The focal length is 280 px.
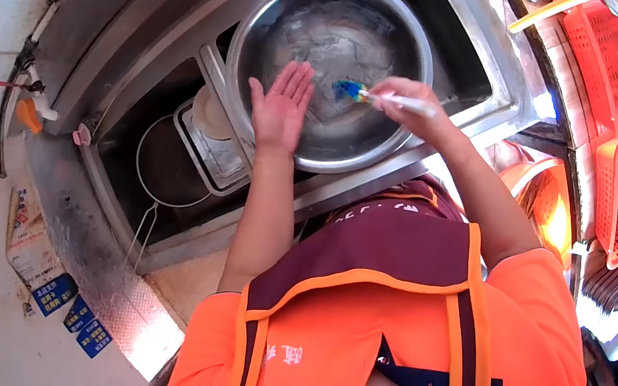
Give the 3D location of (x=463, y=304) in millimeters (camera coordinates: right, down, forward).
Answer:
(113, 82, 170)

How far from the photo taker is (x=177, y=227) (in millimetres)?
828

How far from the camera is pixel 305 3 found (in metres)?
0.43

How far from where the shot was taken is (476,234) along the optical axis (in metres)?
0.22

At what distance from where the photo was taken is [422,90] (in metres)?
0.33

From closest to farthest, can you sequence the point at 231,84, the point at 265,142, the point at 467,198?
the point at 467,198 → the point at 265,142 → the point at 231,84

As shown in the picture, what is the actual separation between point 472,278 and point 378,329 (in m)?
0.08

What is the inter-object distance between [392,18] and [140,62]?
0.51 m

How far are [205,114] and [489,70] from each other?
2.051 ft

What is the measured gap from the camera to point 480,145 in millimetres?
1204

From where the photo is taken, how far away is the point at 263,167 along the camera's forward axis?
390 millimetres

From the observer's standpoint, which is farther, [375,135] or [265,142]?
[375,135]

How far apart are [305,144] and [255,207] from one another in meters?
0.20

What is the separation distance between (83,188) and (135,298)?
1.122 ft

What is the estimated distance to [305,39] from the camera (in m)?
0.45

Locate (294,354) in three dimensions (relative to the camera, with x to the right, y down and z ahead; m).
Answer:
(-0.010, 0.123, 0.186)

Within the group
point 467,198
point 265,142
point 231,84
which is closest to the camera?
point 467,198

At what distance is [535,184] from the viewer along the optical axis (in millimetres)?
649

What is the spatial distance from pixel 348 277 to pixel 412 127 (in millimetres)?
241

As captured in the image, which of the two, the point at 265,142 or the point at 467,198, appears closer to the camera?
the point at 467,198

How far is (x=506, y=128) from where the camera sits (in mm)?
372

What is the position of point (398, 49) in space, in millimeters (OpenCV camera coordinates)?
(157, -243, 416)
